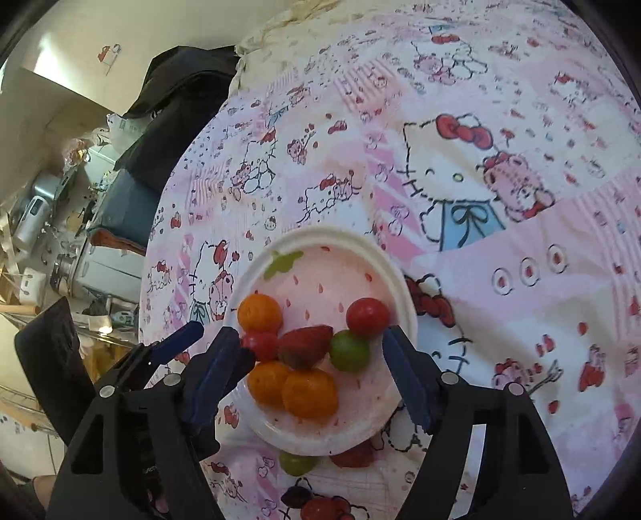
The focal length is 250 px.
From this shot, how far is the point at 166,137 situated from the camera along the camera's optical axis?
0.578m

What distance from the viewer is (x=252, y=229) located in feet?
0.985

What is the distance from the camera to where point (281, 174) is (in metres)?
0.311

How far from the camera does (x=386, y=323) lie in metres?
0.161

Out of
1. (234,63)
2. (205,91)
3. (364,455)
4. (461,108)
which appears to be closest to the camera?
(364,455)

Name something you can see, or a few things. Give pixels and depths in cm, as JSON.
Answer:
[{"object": "patterned bedsheet", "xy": [501, 200], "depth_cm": 13.1}, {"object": "strawberry", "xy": [307, 346], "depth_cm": 15.7}, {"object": "green grape", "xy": [349, 351], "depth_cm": 16.7}]

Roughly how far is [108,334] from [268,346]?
4.932ft

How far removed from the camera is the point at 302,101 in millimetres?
340

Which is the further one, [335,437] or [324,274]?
[324,274]

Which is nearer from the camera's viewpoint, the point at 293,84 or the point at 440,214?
the point at 440,214

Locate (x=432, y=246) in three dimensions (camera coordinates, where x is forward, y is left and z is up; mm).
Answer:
(156, -84, 13)

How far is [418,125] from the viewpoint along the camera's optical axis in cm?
19.4

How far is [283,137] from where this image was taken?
0.336 m

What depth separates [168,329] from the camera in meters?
0.322

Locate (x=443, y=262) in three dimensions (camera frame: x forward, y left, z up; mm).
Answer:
(147, -88, 2)

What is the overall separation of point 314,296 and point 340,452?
13.8 centimetres

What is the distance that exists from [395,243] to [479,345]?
94 mm

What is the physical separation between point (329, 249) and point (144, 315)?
376 mm
